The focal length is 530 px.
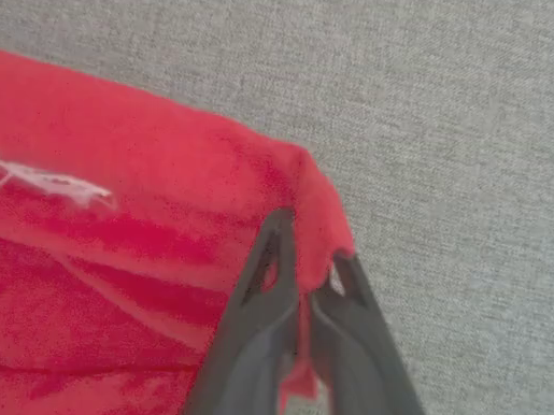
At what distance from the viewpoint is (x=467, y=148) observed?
6.61 inches

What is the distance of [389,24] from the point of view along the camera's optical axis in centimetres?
17.1

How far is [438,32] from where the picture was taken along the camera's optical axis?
0.17 meters

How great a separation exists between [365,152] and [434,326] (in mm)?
57

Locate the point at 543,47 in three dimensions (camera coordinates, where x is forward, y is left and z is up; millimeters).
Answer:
(171, -88, 53)

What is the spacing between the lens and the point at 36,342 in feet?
0.52

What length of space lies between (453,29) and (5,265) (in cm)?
15.7

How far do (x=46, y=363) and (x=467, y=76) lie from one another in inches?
6.13

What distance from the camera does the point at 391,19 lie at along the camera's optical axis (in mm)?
171

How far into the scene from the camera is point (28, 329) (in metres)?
0.16

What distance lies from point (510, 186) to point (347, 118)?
0.182 feet

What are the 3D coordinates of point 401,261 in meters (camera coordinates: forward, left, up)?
(0.165, -0.039, -0.017)

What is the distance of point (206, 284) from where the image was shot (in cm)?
14.3

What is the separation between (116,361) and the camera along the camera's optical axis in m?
0.16

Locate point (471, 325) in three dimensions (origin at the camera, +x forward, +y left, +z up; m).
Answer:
(0.165, -0.060, -0.036)

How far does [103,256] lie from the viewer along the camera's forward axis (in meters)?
0.15

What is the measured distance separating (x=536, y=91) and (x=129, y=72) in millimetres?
131
